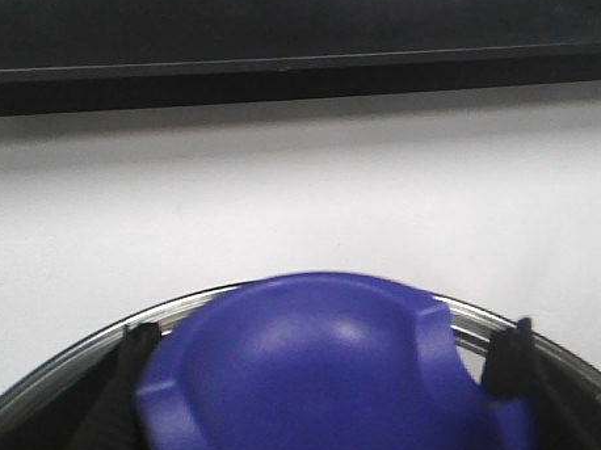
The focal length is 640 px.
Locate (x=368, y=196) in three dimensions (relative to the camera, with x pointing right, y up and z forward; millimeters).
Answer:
(45, 19, 426)

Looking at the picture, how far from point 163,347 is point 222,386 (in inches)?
0.44

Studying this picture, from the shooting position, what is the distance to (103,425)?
0.09 metres

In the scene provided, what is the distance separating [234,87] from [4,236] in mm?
172

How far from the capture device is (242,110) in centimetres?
39.1

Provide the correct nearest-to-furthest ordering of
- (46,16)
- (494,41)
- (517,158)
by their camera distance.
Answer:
(46,16), (494,41), (517,158)

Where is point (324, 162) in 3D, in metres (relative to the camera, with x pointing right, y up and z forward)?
(0.016, 0.040, 0.412)

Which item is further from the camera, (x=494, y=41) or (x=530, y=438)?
(x=494, y=41)

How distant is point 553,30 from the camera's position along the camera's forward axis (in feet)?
1.18

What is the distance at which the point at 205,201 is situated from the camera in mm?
406

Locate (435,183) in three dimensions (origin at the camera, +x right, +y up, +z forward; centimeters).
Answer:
(9.1, 2.8, 43.2)

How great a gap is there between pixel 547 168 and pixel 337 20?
19.8 cm

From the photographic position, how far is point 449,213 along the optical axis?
44.1 centimetres

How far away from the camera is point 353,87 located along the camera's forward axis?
1.102 feet

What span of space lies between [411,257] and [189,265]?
150 millimetres

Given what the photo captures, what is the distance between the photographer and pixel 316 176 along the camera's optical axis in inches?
16.33

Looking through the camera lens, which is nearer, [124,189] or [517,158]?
[124,189]

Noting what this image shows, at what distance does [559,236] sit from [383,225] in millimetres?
134

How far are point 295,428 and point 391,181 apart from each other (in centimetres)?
33.3

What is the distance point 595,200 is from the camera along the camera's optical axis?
45.9cm

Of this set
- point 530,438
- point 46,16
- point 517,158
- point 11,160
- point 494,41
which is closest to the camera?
point 530,438

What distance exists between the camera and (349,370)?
10.8cm

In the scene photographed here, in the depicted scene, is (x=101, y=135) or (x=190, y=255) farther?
(x=190, y=255)
